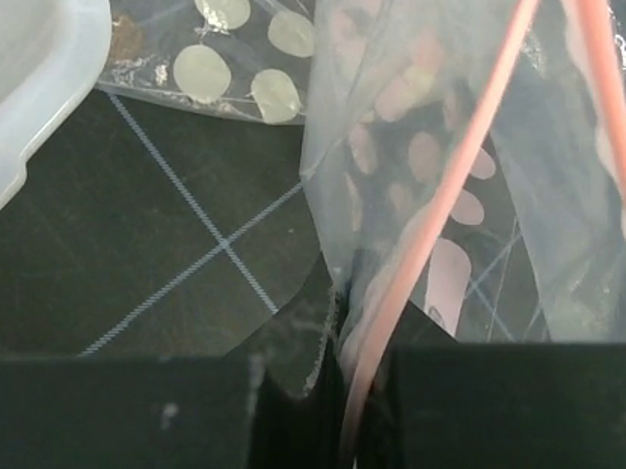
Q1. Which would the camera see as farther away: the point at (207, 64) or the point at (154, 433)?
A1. The point at (207, 64)

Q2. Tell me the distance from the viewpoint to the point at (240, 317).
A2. Approx. 28.2 centimeters

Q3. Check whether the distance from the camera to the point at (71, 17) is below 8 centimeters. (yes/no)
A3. No

